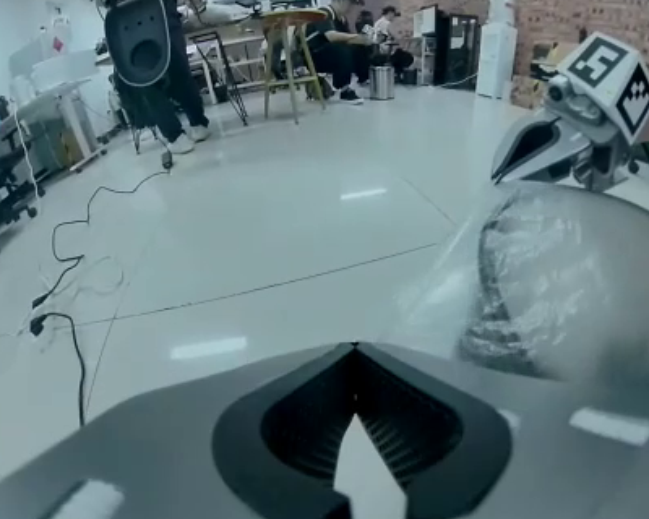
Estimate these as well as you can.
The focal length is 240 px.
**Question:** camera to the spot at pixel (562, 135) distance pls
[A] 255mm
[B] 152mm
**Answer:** B

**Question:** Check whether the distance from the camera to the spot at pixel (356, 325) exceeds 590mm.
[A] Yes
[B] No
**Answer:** B

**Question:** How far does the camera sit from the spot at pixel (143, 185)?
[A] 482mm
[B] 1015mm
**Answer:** B

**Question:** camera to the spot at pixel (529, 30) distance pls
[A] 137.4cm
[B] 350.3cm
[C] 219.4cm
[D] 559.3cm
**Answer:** A

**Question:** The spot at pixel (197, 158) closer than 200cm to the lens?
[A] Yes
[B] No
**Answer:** A

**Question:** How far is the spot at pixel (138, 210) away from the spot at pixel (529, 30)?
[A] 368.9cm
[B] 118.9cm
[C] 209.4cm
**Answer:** A

